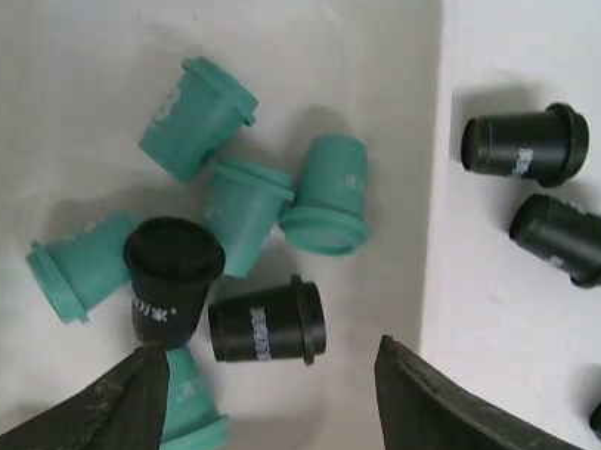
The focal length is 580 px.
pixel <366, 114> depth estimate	257 millimeters
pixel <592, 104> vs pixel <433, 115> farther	Pixel <592, 104>
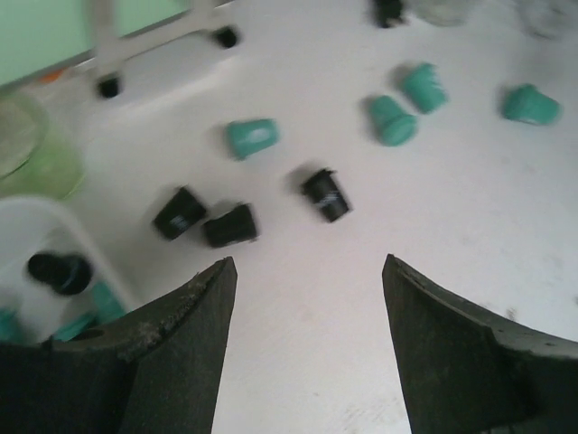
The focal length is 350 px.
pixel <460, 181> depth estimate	342 millimeters
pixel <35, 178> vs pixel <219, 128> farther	Pixel <219, 128>
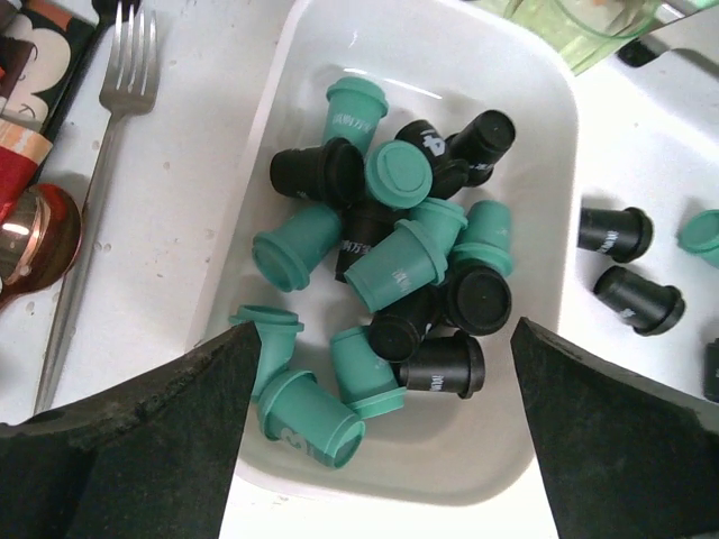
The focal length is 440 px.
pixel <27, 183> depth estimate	205 millimeters
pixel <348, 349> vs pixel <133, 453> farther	Pixel <348, 349>
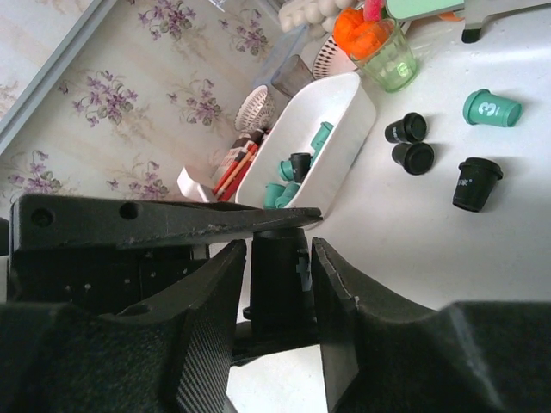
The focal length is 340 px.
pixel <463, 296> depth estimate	279 millimeters
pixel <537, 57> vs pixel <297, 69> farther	Pixel <297, 69>
